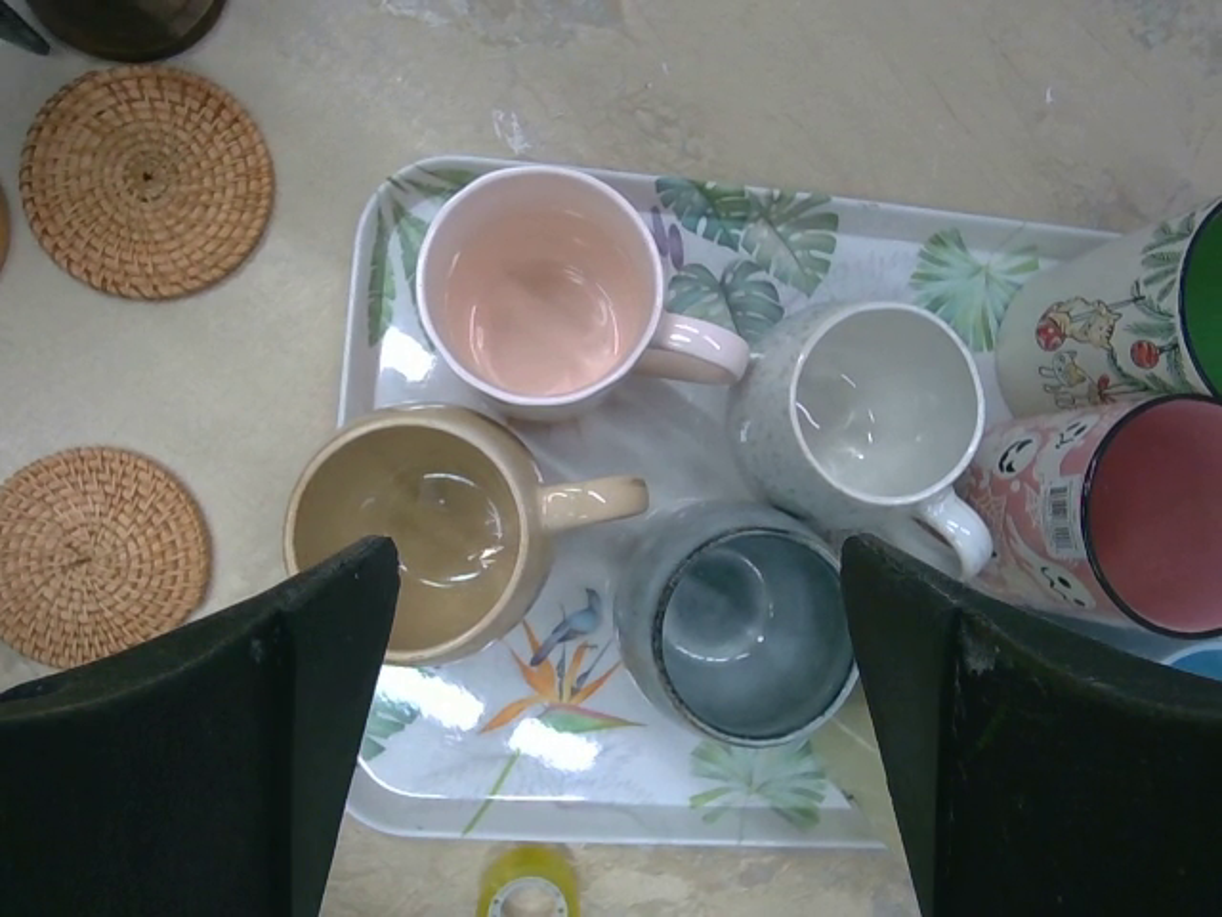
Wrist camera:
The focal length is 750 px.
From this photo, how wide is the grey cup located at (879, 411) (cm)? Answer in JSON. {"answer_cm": 9.1}
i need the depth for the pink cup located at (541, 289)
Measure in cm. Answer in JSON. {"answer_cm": 34.1}
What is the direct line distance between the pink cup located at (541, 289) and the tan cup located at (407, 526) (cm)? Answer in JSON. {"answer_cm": 12.2}
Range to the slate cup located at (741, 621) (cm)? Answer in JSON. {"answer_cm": 35.1}
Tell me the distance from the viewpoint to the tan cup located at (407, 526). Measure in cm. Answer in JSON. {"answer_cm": 33.1}
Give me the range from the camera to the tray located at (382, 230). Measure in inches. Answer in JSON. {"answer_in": 13.6}
